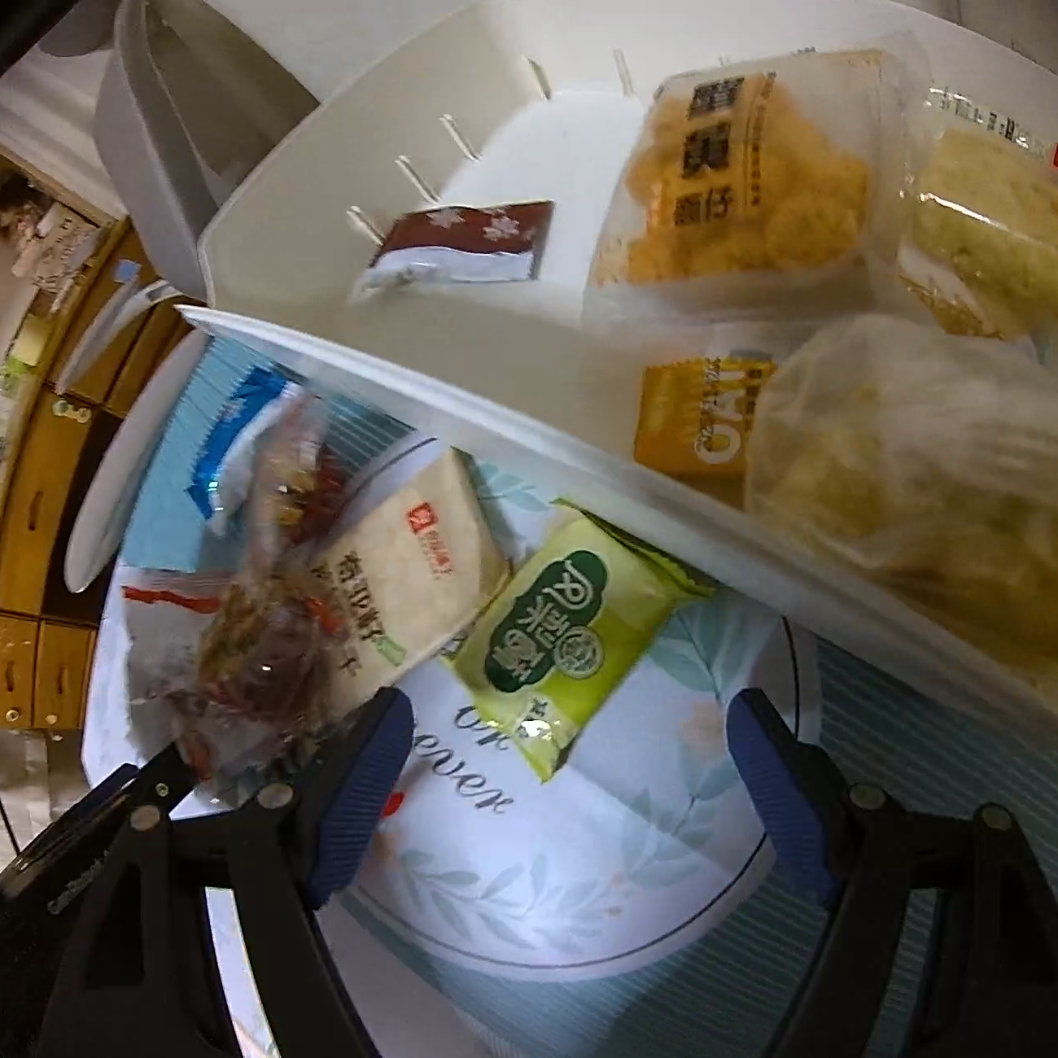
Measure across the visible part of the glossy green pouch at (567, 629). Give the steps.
Actual span ≈ 4.3 cm
Edges: (511, 580), (624, 679)
Span in the image = sqrt((624 - 511)^2 + (679 - 580)^2) = 150 px
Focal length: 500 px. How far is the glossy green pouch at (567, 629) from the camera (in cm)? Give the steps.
Distance from the camera = focal length * actual span / span in the image = 500 * 4.3 / 150 = 14.3 cm
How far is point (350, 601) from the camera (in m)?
0.16
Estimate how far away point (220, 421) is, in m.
0.21
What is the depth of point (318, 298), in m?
0.20
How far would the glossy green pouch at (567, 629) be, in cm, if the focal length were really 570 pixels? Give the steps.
Distance from the camera = focal length * actual span / span in the image = 570 * 4.3 / 150 = 16.3 cm
